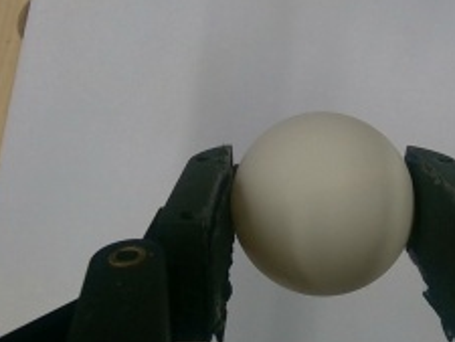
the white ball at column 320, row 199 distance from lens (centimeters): 7.7
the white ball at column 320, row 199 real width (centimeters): 3.4
